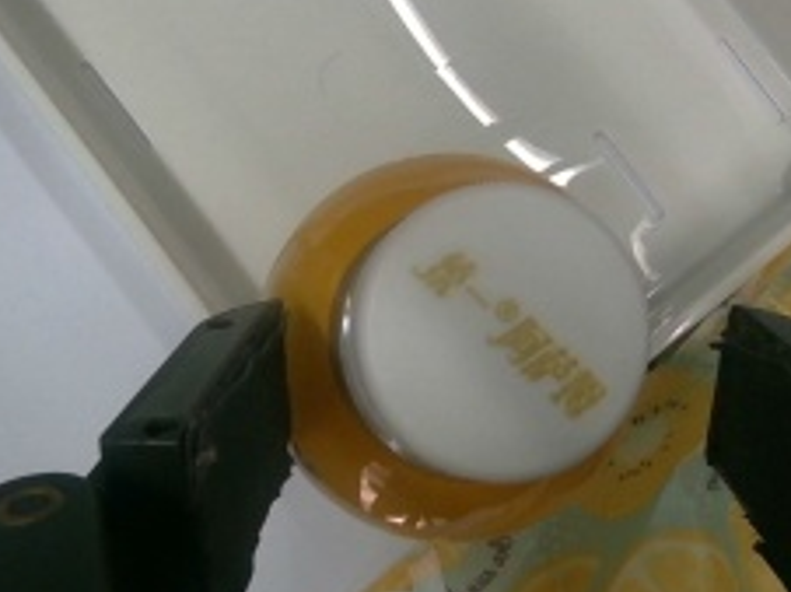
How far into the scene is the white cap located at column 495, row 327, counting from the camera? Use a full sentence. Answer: The camera is separated from the white cap located at column 495, row 327 by 9.7 centimetres.
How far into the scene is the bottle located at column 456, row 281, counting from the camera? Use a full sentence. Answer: The camera is separated from the bottle located at column 456, row 281 by 9.7 centimetres.
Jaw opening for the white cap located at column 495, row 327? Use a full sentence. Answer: The width across the white cap located at column 495, row 327 works out to 4.1 centimetres.
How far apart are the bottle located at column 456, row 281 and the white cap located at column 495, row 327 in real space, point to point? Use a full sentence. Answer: The straight-line distance between the bottle located at column 456, row 281 and the white cap located at column 495, row 327 is 0.8 centimetres.
